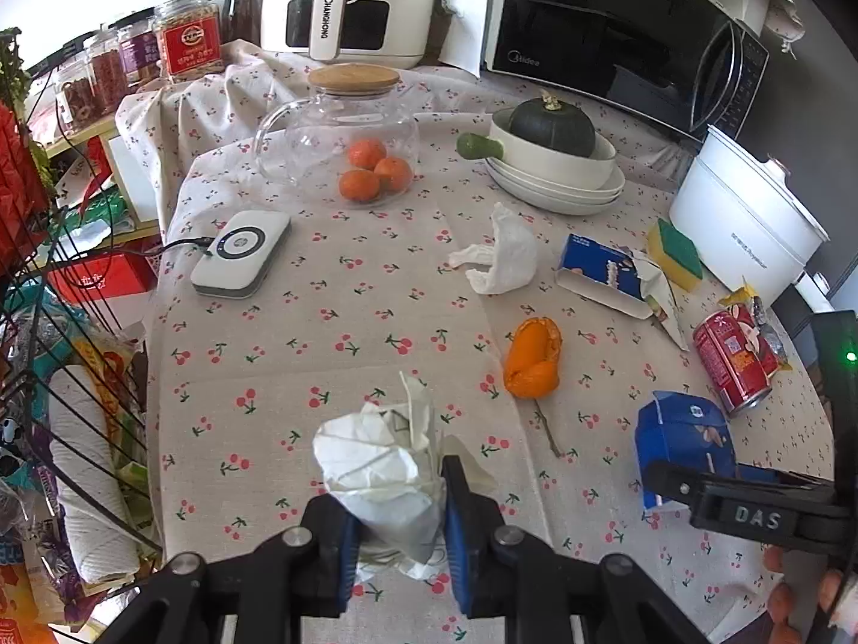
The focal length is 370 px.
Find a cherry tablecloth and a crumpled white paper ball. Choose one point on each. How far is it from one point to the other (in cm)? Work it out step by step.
Cherry tablecloth: at (309, 333), depth ≈ 24.4 cm
Crumpled white paper ball: at (385, 471), depth ≈ 8.9 cm
Gap in the image plane ≈ 7.8 cm
Depth gap = 24.4 − 8.9 = 15.5 cm
Distance = √(gap in the image plane² + depth gap²) = √(7.8² + 15.5²) = 17.4 cm
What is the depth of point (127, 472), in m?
0.201
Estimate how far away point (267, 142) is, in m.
0.354
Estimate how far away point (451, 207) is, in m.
0.338
